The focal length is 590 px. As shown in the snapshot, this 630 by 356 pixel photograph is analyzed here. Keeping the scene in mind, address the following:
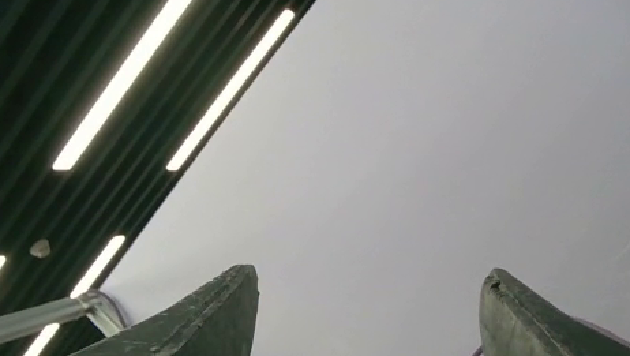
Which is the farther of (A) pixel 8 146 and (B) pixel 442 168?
(A) pixel 8 146

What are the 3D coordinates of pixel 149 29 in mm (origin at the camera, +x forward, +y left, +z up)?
(2591, 686, 622)

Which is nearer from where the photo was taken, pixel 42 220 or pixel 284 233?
pixel 284 233

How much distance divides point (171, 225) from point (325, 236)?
290 mm

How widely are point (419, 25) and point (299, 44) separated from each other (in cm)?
20.1

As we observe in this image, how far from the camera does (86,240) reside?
337.4 centimetres

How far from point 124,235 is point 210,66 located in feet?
3.773

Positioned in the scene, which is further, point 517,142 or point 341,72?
point 341,72

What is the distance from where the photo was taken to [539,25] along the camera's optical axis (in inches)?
34.18

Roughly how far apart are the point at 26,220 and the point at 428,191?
8.192 feet

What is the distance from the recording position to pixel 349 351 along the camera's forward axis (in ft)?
3.243

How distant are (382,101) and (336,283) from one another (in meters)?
0.311

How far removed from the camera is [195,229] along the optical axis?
3.523 feet

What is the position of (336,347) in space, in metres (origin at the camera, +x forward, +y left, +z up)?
(0.996, -0.038, -0.289)

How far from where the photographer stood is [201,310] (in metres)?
0.110

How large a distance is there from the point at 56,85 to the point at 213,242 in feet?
5.526

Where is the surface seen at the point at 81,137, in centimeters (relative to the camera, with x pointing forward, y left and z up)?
(274.5, 102.7, 17.8)

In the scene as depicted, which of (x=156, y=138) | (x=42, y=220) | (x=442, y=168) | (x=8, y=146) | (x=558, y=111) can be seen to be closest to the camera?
(x=558, y=111)

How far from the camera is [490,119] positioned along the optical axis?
898mm

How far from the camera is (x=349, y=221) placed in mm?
980

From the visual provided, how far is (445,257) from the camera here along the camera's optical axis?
3.046 feet

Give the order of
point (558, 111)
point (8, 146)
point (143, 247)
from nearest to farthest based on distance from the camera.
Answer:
point (558, 111) → point (143, 247) → point (8, 146)

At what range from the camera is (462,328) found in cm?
92.3
